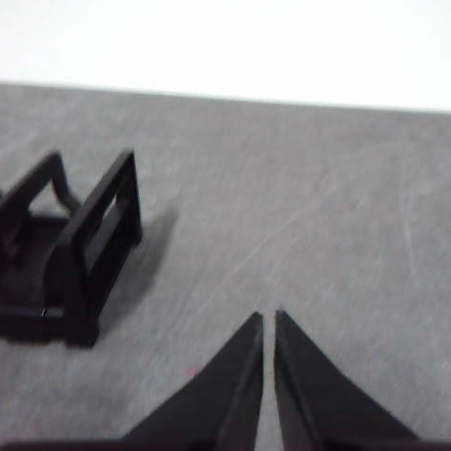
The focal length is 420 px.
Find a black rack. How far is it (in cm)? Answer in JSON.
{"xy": [39, 272], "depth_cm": 27.5}
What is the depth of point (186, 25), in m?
0.63
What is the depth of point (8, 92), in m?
0.64
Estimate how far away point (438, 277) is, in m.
0.34
